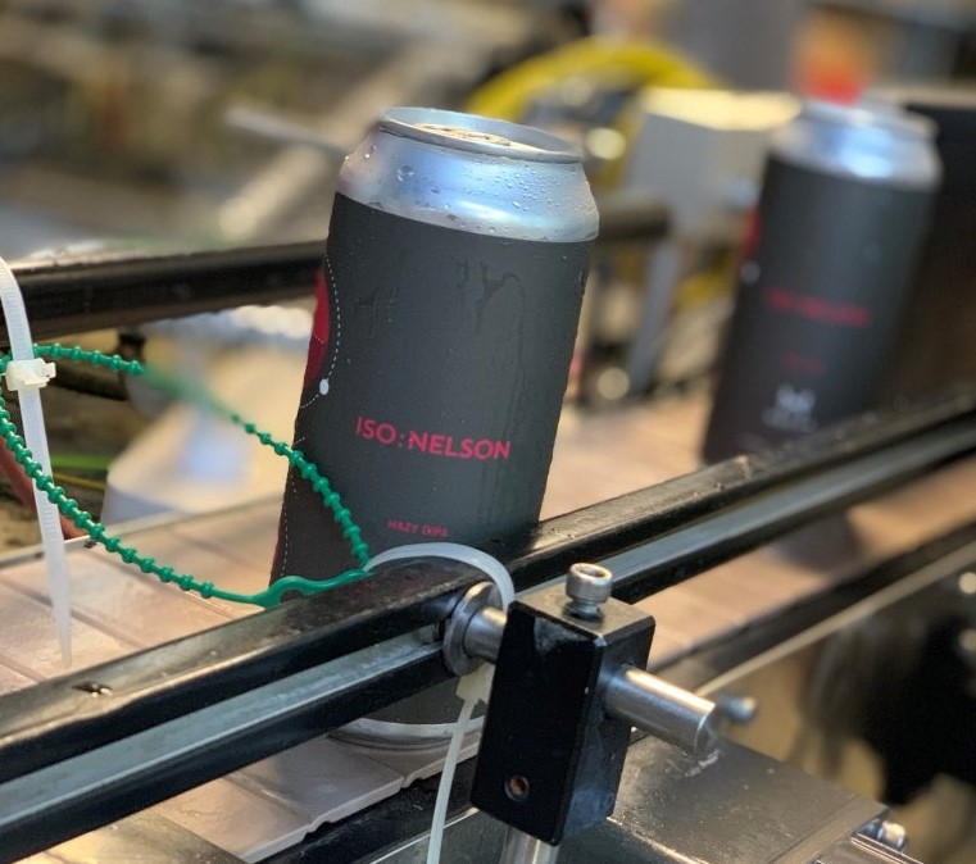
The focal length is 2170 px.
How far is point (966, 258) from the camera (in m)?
0.94
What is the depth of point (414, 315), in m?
0.50
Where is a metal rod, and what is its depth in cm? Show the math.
Pixel: (623, 694)
Edges: (467, 627), (716, 735)
Size in the image = √((716 - 467)² + (735 - 627)²) = 271 px
Actual size ≈ 5.6 cm
Depth = focal length × actual size / size in the image = 2170 × 5.6 / 271 = 44.8 cm
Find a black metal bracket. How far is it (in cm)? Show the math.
Pixel: (555, 715)
Edges: (532, 833), (561, 585)
Size in the image = √((561 - 532)² + (833 - 585)²) = 250 px
Actual size ≈ 5.2 cm
Depth = focal length × actual size / size in the image = 2170 × 5.2 / 250 = 45.1 cm
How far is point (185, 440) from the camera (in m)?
0.72
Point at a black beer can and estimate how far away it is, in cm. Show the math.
Pixel: (439, 335)
Edges: (385, 546), (493, 123)
Size in the image = √((493 - 385)² + (546 - 123)²) = 437 px
Actual size ≈ 10.3 cm
Depth = focal length × actual size / size in the image = 2170 × 10.3 / 437 = 51.1 cm
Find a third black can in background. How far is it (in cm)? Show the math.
Pixel: (822, 276)
Edges: (761, 448), (884, 109)
Size in the image = √((884 - 761)² + (448 - 109)²) = 361 px
Actual size ≈ 13.0 cm
Depth = focal length × actual size / size in the image = 2170 × 13.0 / 361 = 78.1 cm
